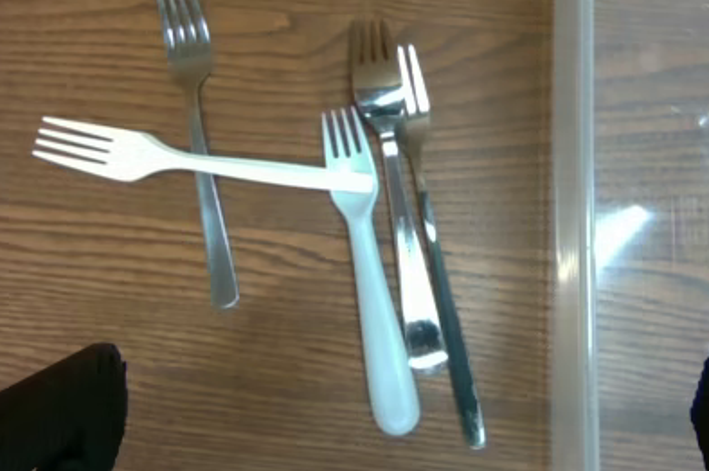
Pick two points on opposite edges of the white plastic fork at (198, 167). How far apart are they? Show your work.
Actual span ≈ 15.9 cm
Endpoints: (37, 140), (326, 190)
Span in the image = sqrt((326 - 37)^2 + (190 - 140)^2) = 293 px
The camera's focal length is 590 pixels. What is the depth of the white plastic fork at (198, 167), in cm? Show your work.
Distance from the camera = focal length * actual span / span in the image = 590 * 15.9 / 293 = 32.0 cm
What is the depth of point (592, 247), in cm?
20.4
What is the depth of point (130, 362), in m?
0.284
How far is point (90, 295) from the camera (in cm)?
29.2
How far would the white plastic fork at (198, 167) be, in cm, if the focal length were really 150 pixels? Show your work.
Distance from the camera = focal length * actual span / span in the image = 150 * 15.9 / 293 = 8.1 cm
